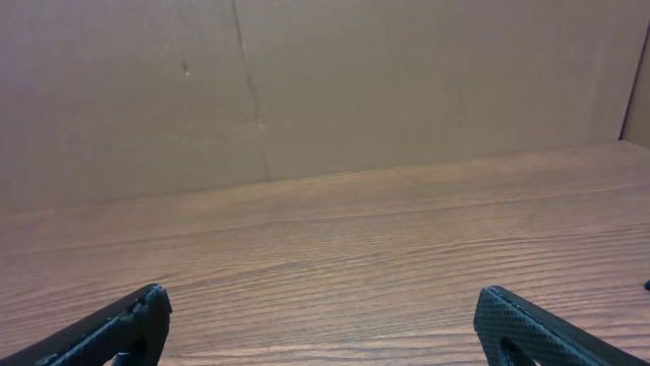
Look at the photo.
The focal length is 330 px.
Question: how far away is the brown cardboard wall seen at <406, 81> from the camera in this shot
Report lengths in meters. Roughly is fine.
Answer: 0.56 m

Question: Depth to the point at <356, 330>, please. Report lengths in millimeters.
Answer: 308 mm

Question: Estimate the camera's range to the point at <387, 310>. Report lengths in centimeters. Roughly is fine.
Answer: 32 cm

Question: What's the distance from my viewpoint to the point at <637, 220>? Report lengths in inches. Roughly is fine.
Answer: 16 in

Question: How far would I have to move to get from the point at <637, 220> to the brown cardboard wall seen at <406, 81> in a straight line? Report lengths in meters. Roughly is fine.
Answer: 0.36 m

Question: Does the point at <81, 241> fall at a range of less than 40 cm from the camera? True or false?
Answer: false

